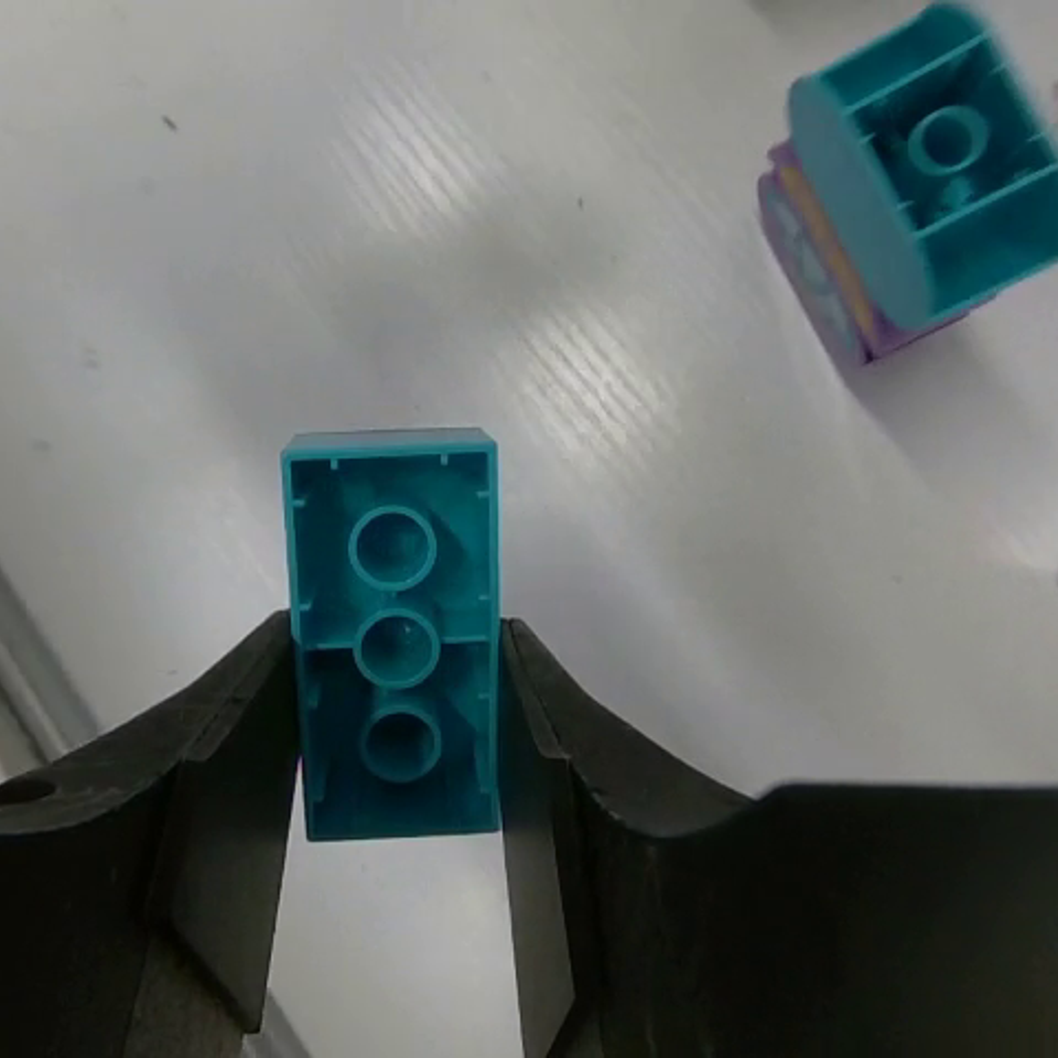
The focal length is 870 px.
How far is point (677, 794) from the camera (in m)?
0.074
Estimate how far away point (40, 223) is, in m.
0.338
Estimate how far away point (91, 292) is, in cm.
33.4
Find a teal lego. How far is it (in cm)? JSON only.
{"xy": [935, 170], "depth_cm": 17.5}
